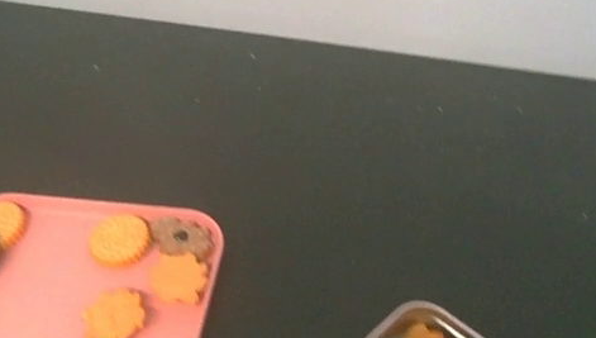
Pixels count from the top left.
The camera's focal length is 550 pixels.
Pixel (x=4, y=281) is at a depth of 38.5 centimeters.
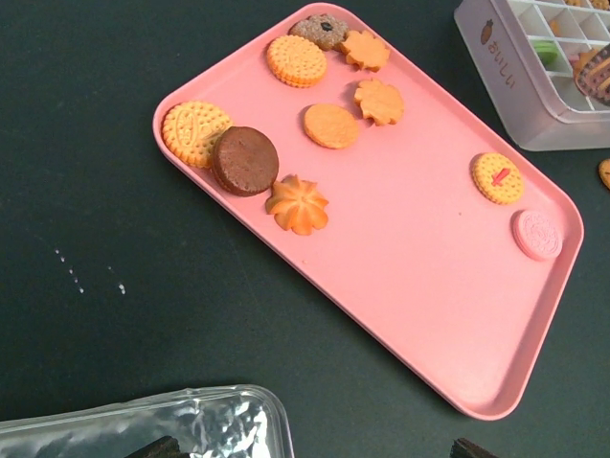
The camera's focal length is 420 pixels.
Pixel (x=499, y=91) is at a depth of 38.5 centimeters.
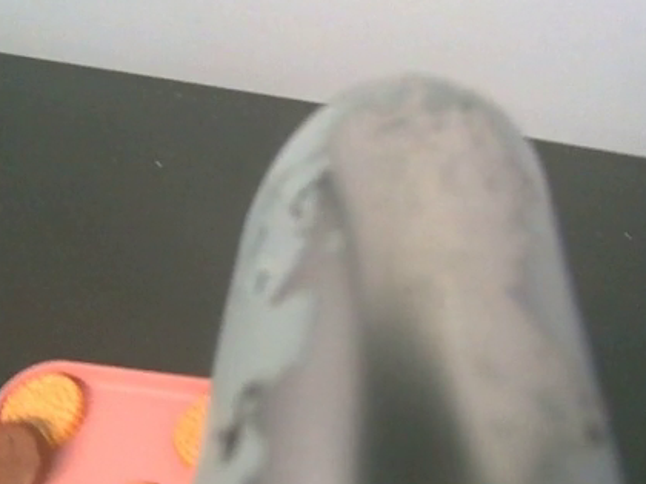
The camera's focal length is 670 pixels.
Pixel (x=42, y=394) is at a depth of 39.0 centimeters.
